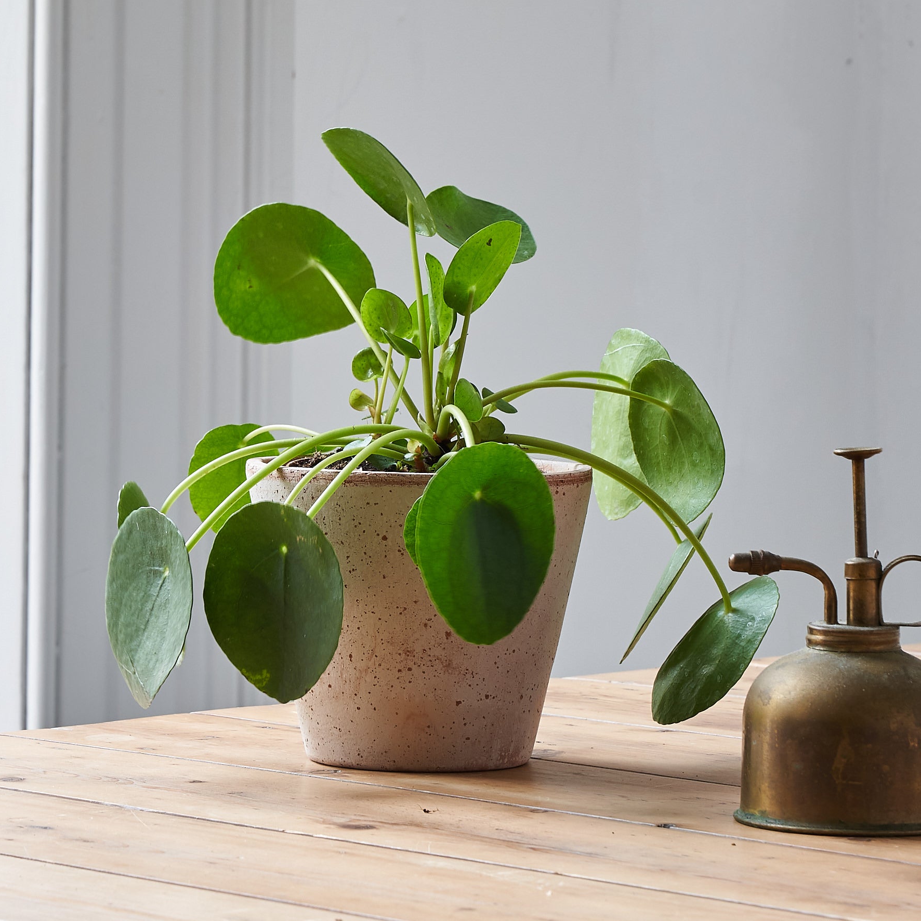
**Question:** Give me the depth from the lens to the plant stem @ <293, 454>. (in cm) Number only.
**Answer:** 85.2

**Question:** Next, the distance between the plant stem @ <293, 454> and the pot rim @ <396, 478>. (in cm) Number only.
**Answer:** 4.8

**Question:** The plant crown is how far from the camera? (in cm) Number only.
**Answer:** 86.4

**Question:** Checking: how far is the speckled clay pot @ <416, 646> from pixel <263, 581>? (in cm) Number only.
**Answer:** 9.6

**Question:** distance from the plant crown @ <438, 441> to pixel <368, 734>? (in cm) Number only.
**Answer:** 12.8

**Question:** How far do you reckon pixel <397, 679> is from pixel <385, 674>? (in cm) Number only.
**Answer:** 0.5

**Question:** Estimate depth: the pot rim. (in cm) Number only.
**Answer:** 83.4

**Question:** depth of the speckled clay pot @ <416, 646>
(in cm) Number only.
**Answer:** 84.4

